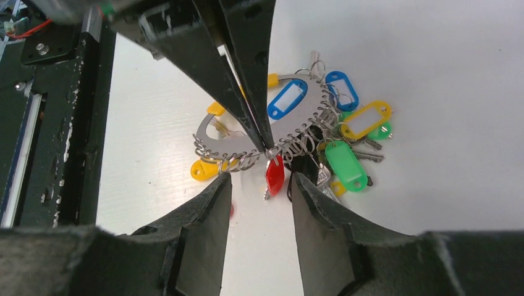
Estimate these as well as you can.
If you walked around to the far side and faced the camera, would the red-tagged key at (275, 176) be on your right or left relative to the yellow-tagged key at (368, 117)?
=> right
Reading the objects left to right like words in a sentence, does the red-tagged key at (275, 176) come after or before the yellow-tagged key at (368, 117)?
=> before
Using the usual image convention with the origin at the top-left corner, which has a smaller row index: the yellow tag at (339, 190) or the yellow-tagged key at (368, 117)?
=> the yellow-tagged key
